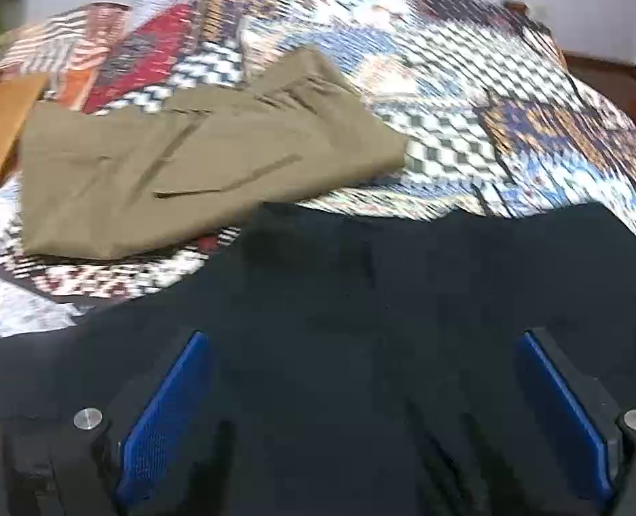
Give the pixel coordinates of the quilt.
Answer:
[531,109]

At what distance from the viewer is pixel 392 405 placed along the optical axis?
0.177m

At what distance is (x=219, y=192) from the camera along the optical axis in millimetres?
292

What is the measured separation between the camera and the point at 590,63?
5.503 feet

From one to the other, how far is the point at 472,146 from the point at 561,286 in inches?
6.86

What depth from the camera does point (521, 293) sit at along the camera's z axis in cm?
21.3

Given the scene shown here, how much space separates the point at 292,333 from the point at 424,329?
65 millimetres

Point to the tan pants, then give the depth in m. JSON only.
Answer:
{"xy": [199, 163], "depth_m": 0.316}

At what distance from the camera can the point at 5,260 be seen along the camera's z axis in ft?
0.847

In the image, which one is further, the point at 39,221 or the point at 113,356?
the point at 39,221

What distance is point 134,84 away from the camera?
17.46 inches

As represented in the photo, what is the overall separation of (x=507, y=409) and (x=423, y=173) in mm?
207

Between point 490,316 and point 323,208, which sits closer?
point 490,316

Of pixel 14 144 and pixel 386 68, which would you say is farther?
pixel 14 144

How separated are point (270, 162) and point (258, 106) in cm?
8.4

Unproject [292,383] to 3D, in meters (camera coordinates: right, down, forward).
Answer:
(-0.012, 0.057, 0.184)

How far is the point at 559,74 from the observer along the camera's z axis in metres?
0.471

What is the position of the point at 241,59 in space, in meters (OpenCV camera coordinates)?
(-0.091, -0.222, 0.429)

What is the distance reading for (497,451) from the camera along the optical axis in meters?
0.157
